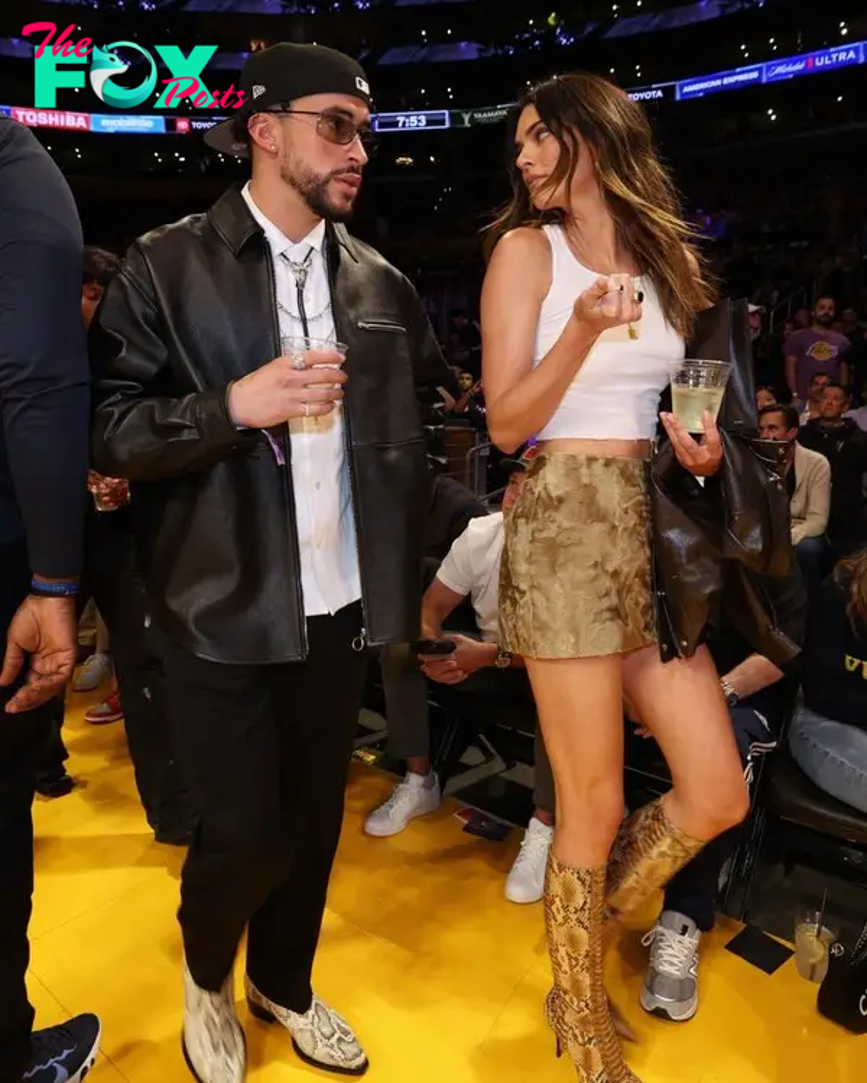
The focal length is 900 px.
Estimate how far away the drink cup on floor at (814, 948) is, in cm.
225.0
